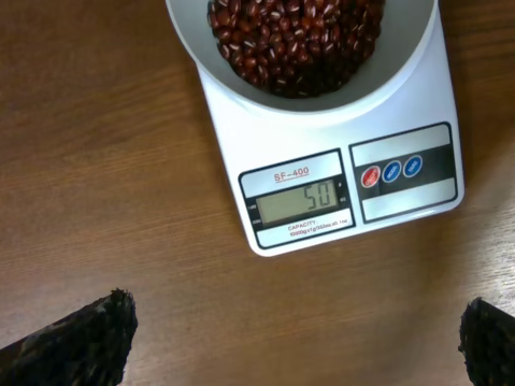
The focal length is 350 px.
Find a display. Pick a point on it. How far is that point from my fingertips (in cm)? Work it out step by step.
Where the fingertips would meet: at (301, 316), depth ~ 9.5 cm
Display: at (312, 198), depth ~ 23.2 cm
Forward = object depth - fingertip depth = 23.2 - 9.5 = 13.7 cm
Right of the fingertips ~ 0.6 cm
Down from the fingertips ~ -3.0 cm
Straight-line distance = sqrt(forward**2 + right**2 + down**2) = sqrt(13.7**2 + 0.6**2 + (-3.0)**2) = 14.0 cm
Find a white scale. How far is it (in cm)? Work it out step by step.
Position in the image: (333, 182)
Opposite edges: (225, 165), (455, 111)
Span in the image = sqrt((455 - 225)**2 + (165 - 111)**2) = 236 px
Physical span ~ 15.2 cm
Distance = focal length * physical span / span in the image = 350 * 15.2 / 236 = 22.5 cm
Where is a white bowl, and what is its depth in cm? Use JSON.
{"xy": [382, 75], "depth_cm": 16.6}
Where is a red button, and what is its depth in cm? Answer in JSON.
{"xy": [372, 174], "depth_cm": 23.1}
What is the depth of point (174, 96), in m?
0.235
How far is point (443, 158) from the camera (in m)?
0.232
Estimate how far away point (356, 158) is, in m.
0.227
